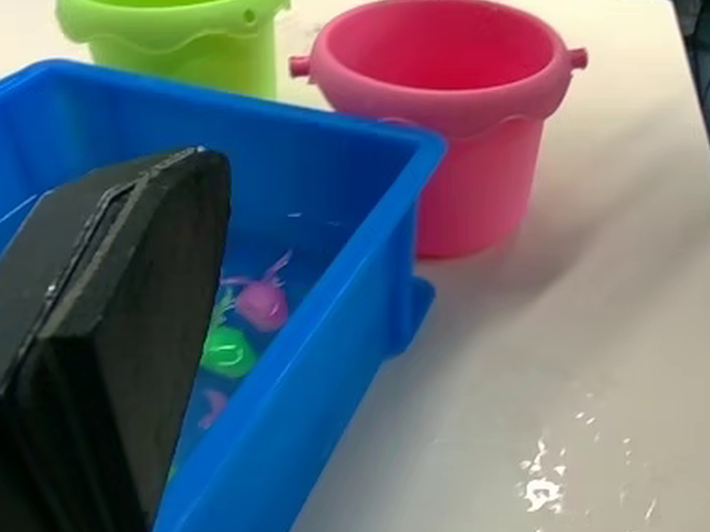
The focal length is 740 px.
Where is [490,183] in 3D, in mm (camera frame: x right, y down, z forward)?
(56, -34, 300)

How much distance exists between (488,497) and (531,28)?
0.675 feet

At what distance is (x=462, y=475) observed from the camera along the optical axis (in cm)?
24.3

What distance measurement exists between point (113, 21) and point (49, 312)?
31.4 centimetres

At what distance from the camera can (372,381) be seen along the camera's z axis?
275 mm

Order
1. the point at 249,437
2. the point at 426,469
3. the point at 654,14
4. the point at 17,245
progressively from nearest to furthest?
the point at 17,245
the point at 249,437
the point at 426,469
the point at 654,14

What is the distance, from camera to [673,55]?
48.1 centimetres

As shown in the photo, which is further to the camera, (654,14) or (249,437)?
(654,14)

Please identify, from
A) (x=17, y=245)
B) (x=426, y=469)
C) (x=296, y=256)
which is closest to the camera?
(x=17, y=245)

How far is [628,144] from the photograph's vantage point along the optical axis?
1.296 feet

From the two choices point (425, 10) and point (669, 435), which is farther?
point (425, 10)

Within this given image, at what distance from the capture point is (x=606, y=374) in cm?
27.4

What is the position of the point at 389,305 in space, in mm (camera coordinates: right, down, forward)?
(12, 14, 264)

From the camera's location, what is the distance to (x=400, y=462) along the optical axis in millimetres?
248

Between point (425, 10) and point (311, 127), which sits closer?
point (311, 127)

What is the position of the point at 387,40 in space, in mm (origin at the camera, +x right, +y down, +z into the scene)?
(15, -109, 346)

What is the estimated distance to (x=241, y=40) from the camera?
357 mm

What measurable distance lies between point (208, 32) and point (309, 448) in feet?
0.685

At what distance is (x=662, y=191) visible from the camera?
14.27 inches

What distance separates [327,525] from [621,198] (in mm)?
222

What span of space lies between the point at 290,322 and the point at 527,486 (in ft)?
0.338

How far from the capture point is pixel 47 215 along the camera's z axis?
71mm
